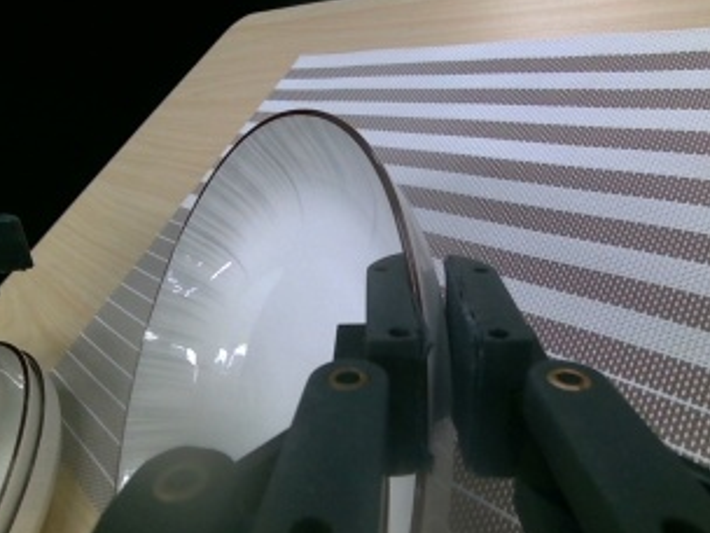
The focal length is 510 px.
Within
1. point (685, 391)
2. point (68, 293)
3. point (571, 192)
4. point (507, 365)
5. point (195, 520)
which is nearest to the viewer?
point (195, 520)

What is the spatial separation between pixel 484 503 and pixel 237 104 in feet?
1.130

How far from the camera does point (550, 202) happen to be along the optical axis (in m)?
0.199

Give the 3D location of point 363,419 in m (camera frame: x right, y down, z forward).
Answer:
(0.001, 0.018, 0.061)

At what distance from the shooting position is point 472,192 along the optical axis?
22.2 centimetres

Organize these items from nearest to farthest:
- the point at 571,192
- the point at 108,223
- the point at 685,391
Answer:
the point at 685,391 < the point at 571,192 < the point at 108,223

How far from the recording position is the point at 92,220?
412mm

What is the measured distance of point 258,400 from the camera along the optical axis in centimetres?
18.2

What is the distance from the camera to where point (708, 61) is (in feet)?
0.648

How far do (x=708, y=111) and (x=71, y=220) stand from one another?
1.467 feet

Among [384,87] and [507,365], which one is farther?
[384,87]

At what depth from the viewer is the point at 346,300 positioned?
6.44 inches

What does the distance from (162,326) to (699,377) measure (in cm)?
19.1

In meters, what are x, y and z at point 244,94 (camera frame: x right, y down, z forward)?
(-0.087, -0.136, 0.405)

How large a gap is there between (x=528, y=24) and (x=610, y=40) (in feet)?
0.173

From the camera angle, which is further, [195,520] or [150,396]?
[150,396]

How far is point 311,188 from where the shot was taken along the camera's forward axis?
0.556 feet

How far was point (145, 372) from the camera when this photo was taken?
209 mm

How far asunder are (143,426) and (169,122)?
0.323m

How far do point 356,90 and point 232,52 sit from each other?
8.04 inches

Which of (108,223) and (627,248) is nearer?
(627,248)

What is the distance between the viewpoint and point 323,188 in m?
0.166

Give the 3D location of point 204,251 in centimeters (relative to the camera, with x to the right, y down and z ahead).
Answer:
(-6.0, -0.6, 20.6)
